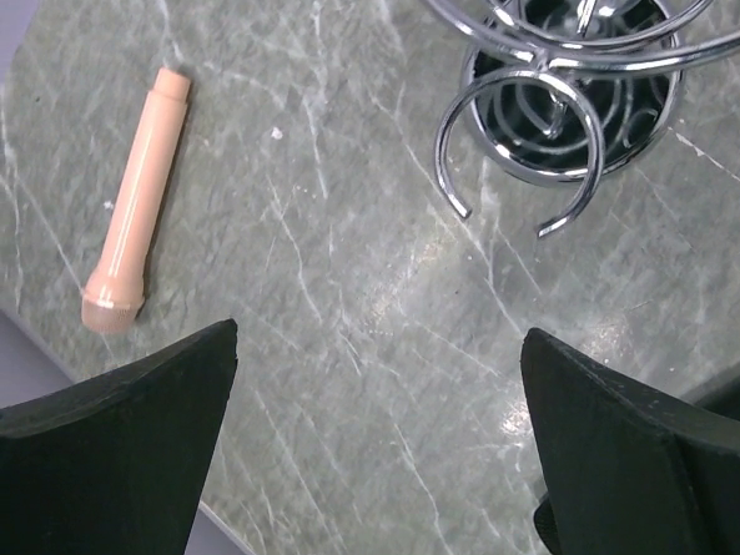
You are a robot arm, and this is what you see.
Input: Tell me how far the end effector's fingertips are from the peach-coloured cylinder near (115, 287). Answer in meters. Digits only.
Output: 0.359
